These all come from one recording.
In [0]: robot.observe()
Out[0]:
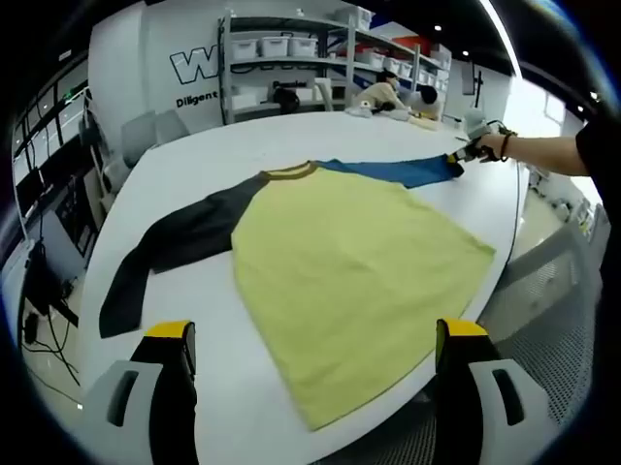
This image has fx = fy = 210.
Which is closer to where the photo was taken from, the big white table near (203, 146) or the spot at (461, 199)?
spot at (461, 199)

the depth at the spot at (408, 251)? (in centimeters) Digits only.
27.1

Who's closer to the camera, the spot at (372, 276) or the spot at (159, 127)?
spot at (372, 276)

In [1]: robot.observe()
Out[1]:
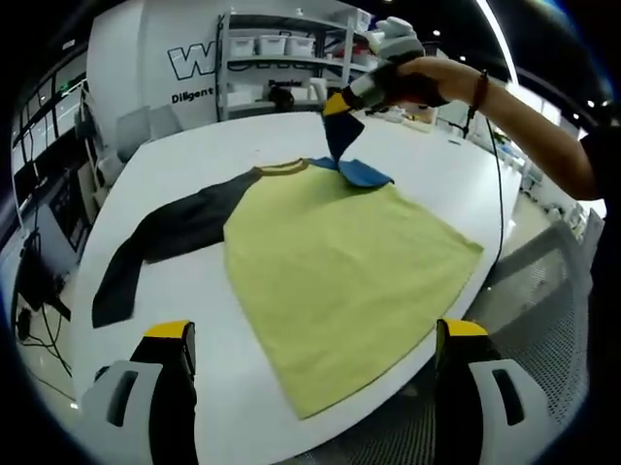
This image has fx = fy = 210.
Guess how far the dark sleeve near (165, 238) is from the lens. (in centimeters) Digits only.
25.0

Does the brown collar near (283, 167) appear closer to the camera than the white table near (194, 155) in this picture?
yep

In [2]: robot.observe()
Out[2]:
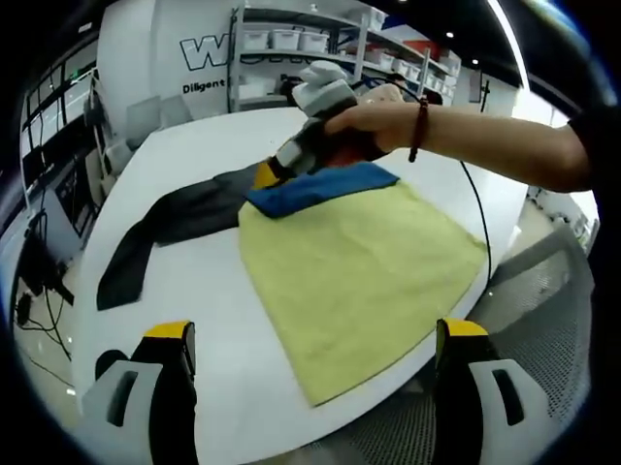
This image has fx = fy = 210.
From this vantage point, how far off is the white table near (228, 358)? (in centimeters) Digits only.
15.0

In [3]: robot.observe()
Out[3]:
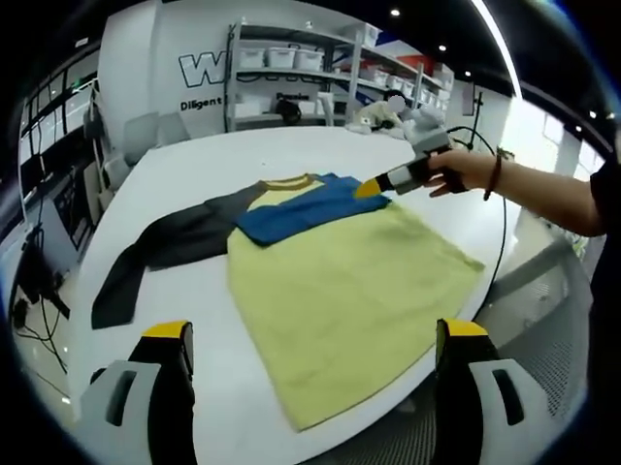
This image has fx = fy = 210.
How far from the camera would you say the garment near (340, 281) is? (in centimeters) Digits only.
25.3

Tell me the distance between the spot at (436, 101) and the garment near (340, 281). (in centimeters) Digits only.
465.2

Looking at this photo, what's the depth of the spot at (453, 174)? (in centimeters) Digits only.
25.8

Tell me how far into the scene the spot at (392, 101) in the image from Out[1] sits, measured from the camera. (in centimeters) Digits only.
23.2

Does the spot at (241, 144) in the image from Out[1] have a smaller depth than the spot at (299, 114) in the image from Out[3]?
yep

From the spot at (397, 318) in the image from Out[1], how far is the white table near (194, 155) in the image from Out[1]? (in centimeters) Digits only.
65.5

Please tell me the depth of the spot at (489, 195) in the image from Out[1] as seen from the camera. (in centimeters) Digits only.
48.5

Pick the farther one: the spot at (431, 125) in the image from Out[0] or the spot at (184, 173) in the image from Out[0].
spot at (431, 125) in the image from Out[0]

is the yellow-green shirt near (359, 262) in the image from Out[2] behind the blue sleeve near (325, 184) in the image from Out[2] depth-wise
nope

